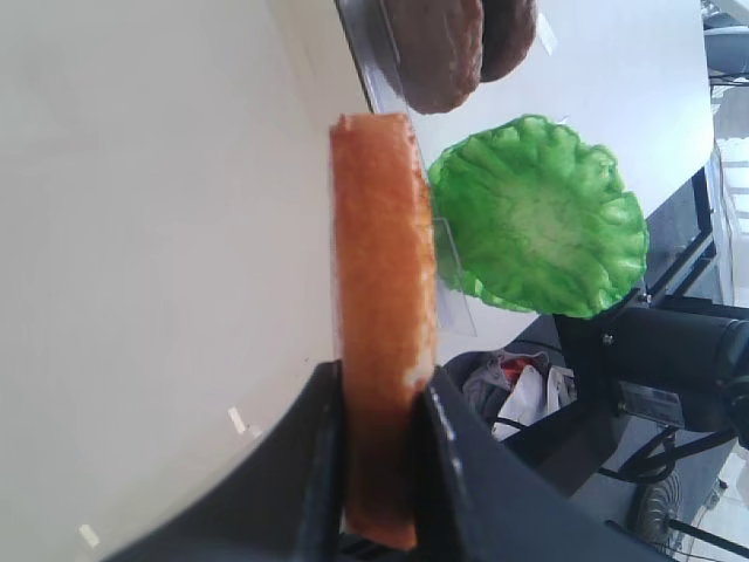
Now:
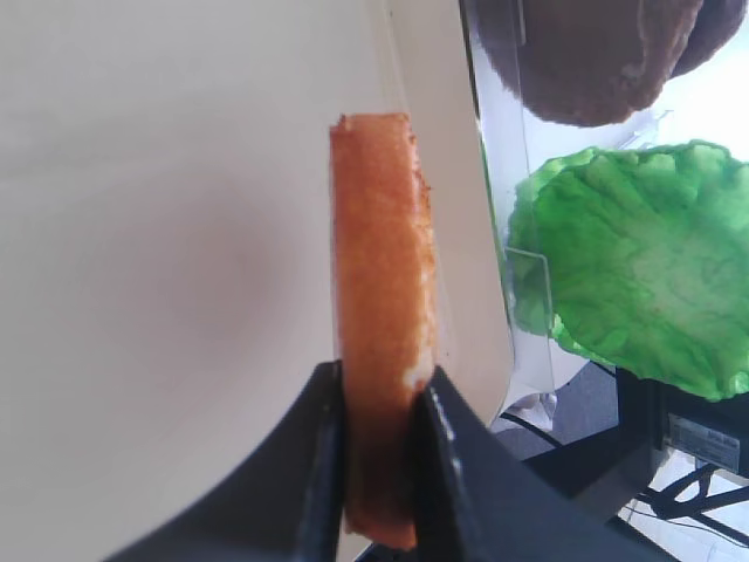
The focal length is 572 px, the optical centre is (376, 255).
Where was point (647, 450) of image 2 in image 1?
[606, 419]
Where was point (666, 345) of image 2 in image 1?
[549, 280]
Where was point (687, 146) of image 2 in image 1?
[520, 119]
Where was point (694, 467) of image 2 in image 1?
[653, 433]
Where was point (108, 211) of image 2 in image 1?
[114, 179]
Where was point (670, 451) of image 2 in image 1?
[627, 418]
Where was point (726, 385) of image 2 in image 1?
[593, 303]
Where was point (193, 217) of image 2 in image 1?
[171, 186]
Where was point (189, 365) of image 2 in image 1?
[174, 291]
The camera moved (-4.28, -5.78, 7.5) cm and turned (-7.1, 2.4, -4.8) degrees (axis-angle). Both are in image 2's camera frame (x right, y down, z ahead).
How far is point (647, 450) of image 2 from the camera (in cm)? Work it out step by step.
In image 1: (606, 419)
Lens distortion: small
Corrected for the turn = (606, 419) rotated by (7.1, -2.4, 4.8) degrees = (562, 359)
Disparity in y = 359 - 450 = -91 px
Pixels from centre = 359 - 255 = 104 px
Depth = (focal length · move down - pixels from centre · move ahead) / disparity = (572 · (-5.78) - 104 · 7.5) / (-91) = (-3306.16 - 780) / (-91) = -4086.16 / (-91) = 44.9 cm
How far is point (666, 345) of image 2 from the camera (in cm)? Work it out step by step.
In image 1: (549, 280)
Lens distortion: small
Corrected for the turn = (549, 280) rotated by (7.1, -2.4, 4.8) degrees = (524, 222)
Disparity in x = 524 - 666 = -142 px
Pixels from centre = 524 - 376 = 148 px
Depth = (focal length · move right - pixels from centre · move ahead) / disparity = (572 · (-4.28) - 148 · 7.5) / (-142) = (-2448.16 - 1110) / (-142) = -3558.16 / (-142) = 25.1 cm
